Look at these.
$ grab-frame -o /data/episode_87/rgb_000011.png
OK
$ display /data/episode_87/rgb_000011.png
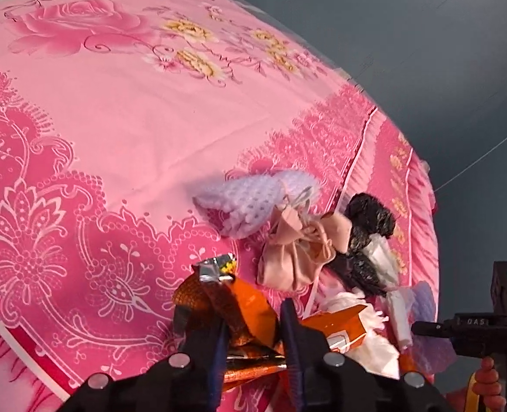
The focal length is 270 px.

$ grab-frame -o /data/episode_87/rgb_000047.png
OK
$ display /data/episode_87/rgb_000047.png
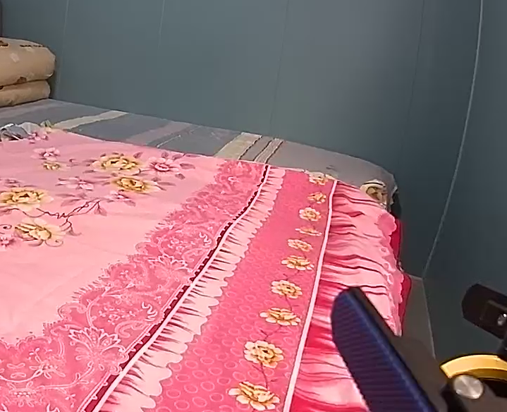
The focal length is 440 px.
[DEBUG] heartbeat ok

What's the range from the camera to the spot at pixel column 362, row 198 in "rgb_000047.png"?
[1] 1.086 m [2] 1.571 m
1

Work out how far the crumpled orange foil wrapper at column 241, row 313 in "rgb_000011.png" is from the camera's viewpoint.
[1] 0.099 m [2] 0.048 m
1

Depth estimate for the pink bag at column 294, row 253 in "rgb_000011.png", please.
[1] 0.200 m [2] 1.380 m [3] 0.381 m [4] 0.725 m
1

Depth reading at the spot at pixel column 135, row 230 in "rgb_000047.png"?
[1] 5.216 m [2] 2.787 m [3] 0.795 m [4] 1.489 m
3

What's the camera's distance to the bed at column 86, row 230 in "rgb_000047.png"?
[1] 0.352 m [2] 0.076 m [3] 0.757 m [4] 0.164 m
3

